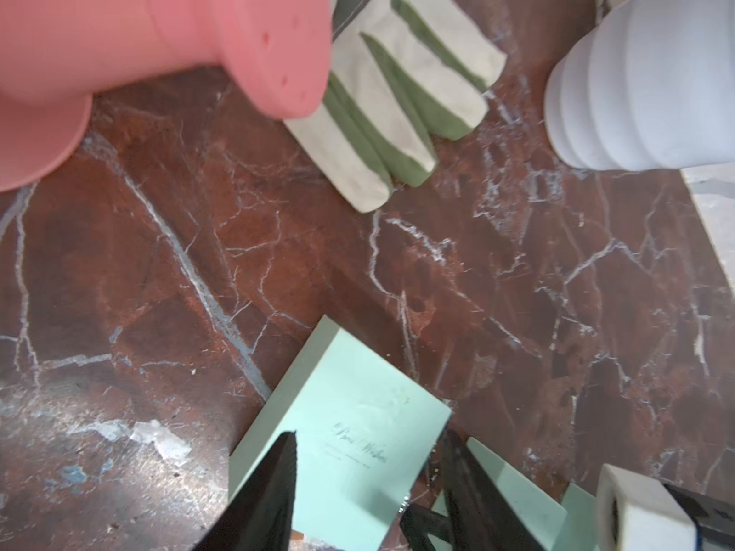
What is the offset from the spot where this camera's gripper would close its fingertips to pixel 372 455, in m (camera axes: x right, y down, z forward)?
(0.002, 0.045, 0.079)

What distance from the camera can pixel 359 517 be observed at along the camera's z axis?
17.3 cm

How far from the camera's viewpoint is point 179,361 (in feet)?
0.54

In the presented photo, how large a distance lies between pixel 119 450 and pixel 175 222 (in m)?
0.11

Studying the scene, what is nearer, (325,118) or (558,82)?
(325,118)

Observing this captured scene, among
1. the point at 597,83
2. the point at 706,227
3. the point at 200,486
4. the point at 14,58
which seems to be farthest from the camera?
the point at 706,227

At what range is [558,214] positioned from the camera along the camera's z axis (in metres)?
0.27

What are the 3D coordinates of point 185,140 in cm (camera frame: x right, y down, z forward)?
(-9.3, -6.5, 15.8)

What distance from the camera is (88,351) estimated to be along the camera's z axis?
0.15 meters

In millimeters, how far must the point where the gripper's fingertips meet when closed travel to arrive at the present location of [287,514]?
27

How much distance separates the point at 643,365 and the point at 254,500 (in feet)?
1.42

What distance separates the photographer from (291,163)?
180 millimetres

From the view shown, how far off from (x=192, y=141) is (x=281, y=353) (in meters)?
0.12

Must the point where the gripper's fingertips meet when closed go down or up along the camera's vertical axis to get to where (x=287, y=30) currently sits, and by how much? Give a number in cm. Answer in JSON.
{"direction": "up", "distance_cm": 9.8}

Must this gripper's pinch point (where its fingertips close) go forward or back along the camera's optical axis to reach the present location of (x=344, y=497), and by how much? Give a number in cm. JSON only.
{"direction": "forward", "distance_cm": 7.3}

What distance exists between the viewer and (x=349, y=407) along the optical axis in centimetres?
16.6

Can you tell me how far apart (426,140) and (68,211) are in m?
0.19

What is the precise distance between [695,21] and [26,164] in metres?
0.32

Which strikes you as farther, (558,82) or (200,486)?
(558,82)

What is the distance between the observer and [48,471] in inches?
5.70

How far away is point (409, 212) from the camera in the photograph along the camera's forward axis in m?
0.21

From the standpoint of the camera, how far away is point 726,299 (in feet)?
1.37

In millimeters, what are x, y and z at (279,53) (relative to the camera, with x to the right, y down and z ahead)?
(-18, -43, 64)

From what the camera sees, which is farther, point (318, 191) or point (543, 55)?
point (543, 55)

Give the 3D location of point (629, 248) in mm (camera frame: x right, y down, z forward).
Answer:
(270, -27, 319)

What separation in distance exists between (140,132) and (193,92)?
32mm

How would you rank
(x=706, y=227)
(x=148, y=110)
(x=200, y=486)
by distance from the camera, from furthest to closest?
(x=706, y=227) > (x=200, y=486) > (x=148, y=110)
